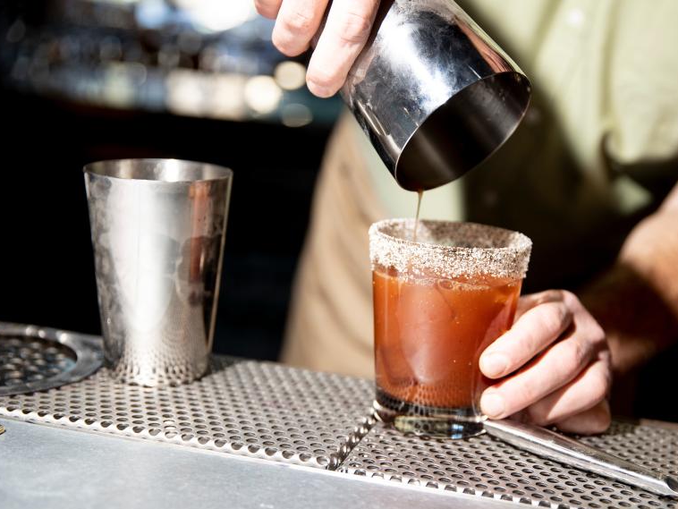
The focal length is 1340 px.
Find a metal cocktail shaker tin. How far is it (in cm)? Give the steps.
Position in the image: (158, 263)
Edge pixels: (156, 159), (158, 385)
Span in pixels = sqrt((158 - 156)**2 + (385 - 159)**2) = 226 px
Real span ~ 13.7 cm
Depth = focal length * real span / span in pixels = 1340 * 13.7 / 226 = 81.2 cm
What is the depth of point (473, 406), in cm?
79.4
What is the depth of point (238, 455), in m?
0.73
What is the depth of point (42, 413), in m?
0.76
